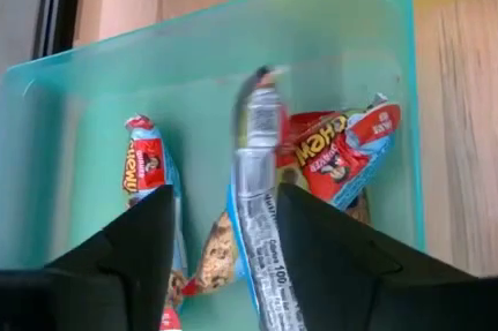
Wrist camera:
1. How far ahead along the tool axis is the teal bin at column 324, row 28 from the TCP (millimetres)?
88 millimetres
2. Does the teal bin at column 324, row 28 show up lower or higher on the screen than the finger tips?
higher
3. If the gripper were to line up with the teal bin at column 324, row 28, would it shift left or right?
right
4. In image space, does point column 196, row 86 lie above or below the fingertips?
above
